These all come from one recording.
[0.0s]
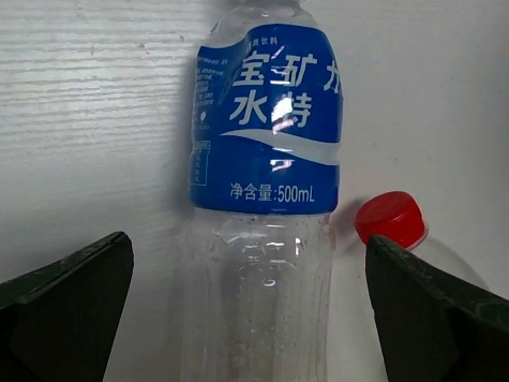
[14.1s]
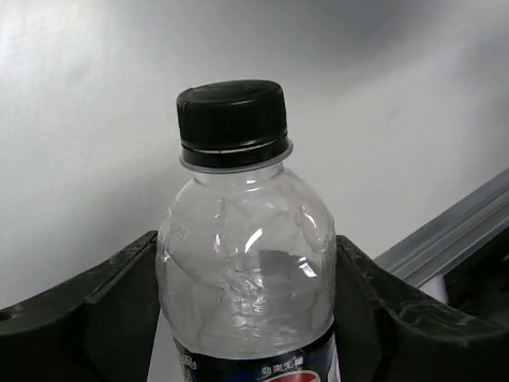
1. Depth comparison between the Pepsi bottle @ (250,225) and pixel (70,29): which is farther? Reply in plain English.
I'd go with pixel (70,29).
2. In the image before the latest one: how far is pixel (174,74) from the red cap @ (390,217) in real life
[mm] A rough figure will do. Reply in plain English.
Estimated: 120 millimeters.
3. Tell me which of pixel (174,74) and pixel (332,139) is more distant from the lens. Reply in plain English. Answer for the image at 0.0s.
It's pixel (174,74).
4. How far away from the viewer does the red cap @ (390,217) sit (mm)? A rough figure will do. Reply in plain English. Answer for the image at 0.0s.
194 millimeters from the camera.
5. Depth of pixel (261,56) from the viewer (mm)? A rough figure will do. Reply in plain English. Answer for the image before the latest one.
Close to 149 millimeters.
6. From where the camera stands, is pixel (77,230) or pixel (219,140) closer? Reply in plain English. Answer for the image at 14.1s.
Pixel (219,140) is nearer.
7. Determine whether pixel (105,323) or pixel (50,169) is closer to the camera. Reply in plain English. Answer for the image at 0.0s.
Looks like pixel (105,323).
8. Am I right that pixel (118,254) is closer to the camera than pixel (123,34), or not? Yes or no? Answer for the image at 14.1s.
Yes
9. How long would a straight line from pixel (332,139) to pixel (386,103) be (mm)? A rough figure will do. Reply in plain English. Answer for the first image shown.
92 millimeters or so.
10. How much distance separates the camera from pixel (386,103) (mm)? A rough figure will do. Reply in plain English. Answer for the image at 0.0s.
Its depth is about 236 millimeters.
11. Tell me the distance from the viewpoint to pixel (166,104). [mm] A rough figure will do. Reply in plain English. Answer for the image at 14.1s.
Looks like 256 millimeters.
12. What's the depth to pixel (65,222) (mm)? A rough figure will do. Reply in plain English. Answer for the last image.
It's 236 millimeters away.
